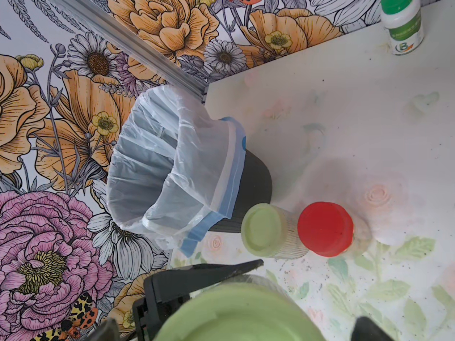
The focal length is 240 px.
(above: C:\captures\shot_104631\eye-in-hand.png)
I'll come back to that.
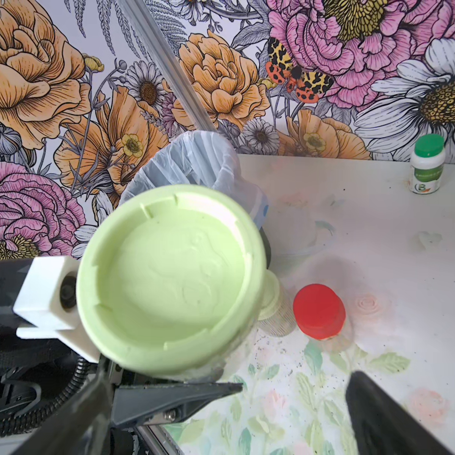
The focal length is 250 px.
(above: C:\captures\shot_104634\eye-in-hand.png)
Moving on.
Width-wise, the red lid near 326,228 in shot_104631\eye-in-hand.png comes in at 7.3 cm.
